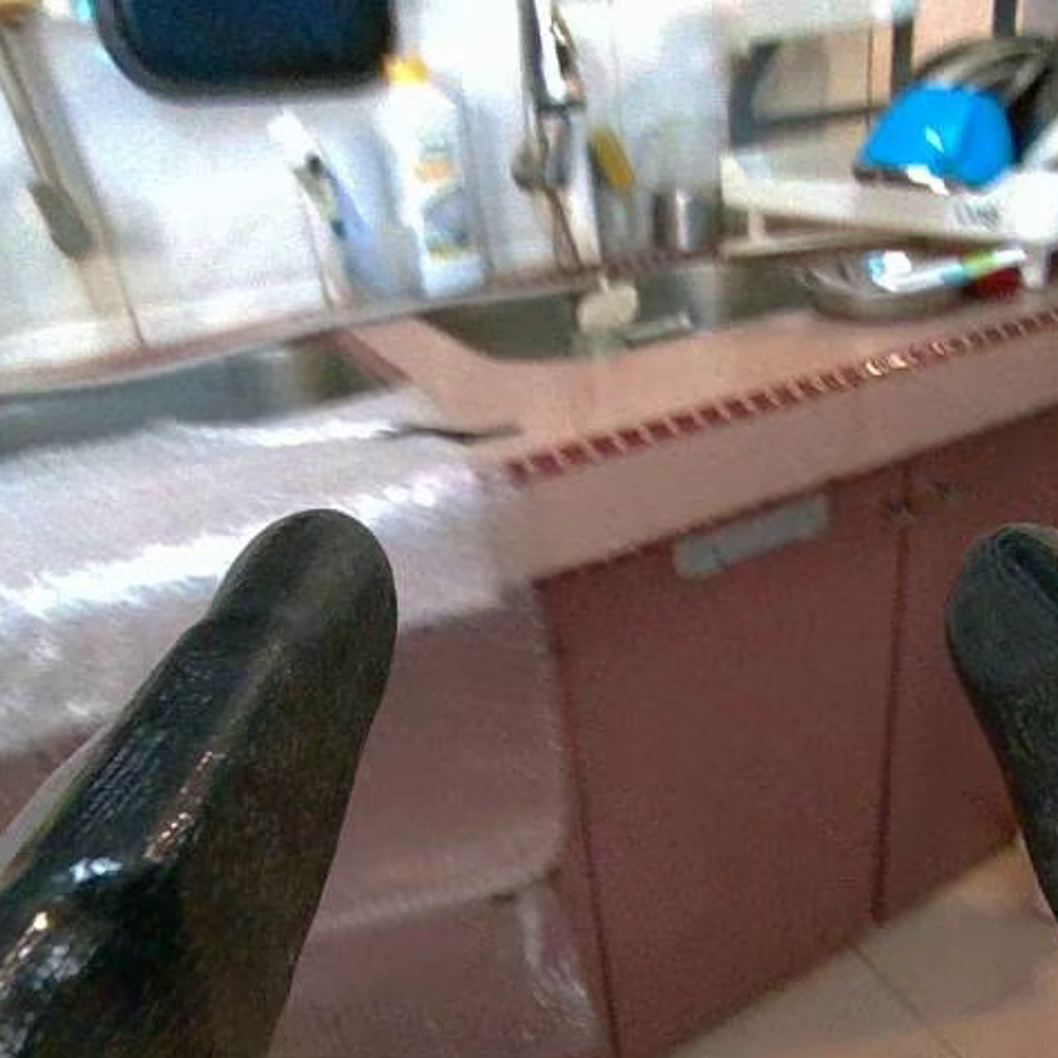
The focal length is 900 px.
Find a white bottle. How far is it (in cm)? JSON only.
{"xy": [418, 121], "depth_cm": 88.8}
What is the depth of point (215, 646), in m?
0.073
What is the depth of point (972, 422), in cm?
69.9
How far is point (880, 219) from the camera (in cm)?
86.3
